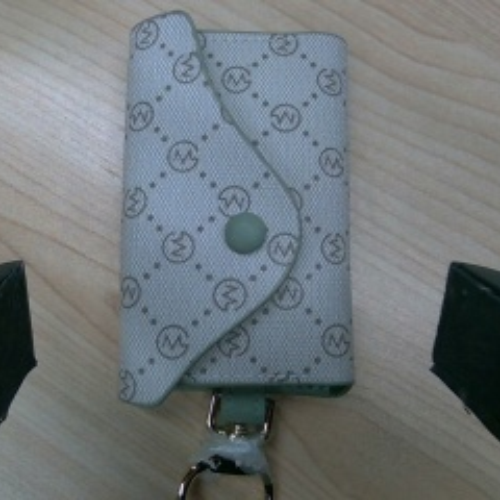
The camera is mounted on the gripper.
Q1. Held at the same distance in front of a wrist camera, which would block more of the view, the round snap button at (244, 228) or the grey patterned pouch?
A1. the grey patterned pouch

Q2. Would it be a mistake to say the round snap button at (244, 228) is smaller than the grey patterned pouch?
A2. no

